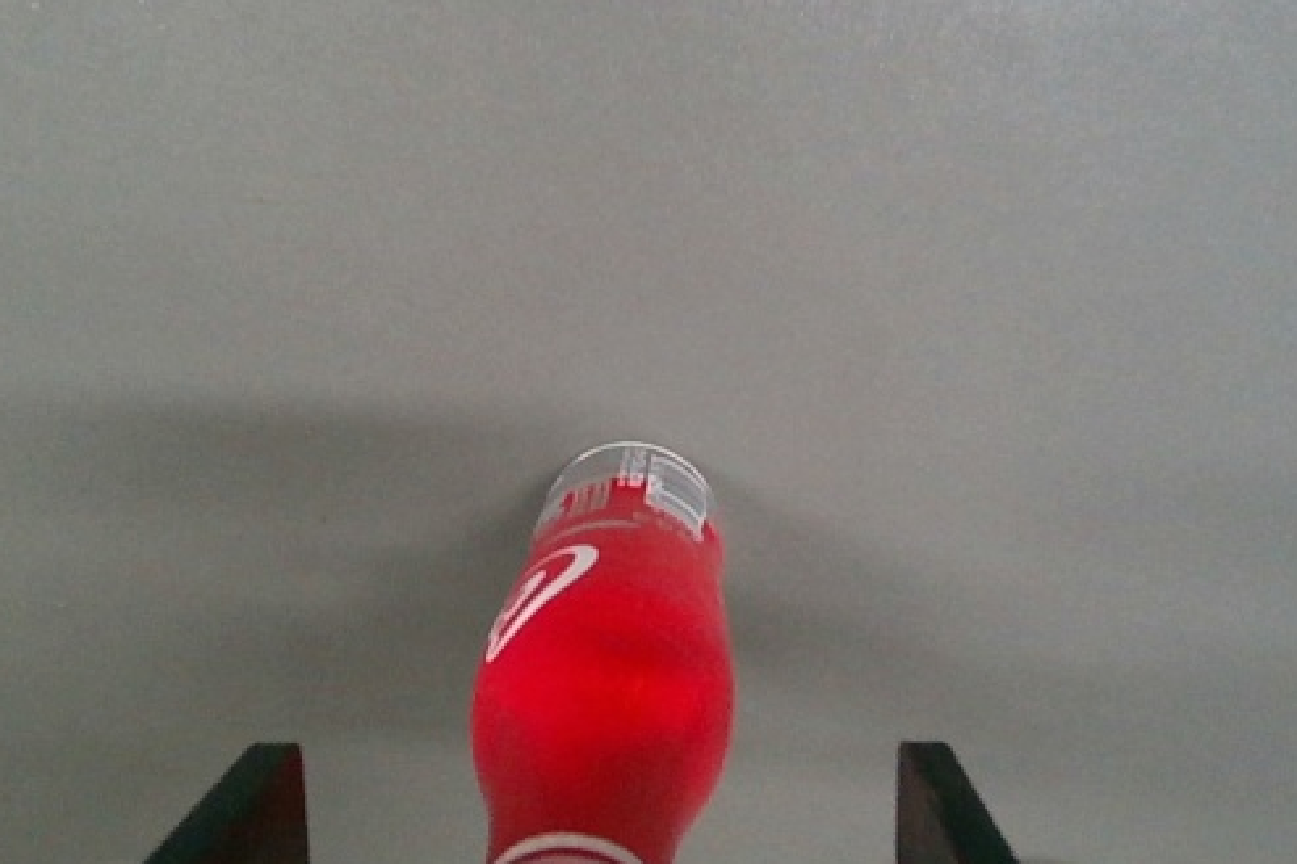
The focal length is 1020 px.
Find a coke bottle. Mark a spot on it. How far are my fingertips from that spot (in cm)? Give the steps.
Where the fingertips would meet: pixel (589, 764), depth ≈ 15.5 cm
Coke bottle: pixel (599, 760), depth ≈ 14.4 cm
Ahead = object depth - fingertip depth = 14.4 - 15.5 = -1.1 cm
Right of the fingertips ≈ 0.2 cm
Down from the fingertips ≈ -0.4 cm
Straight-line distance = √(ahead² + right² + down²) = √((-1.1)² + 0.2² + (-0.4)²) = 1.2 cm
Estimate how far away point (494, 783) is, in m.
0.147
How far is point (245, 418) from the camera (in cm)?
29.4
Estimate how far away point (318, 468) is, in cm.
29.8
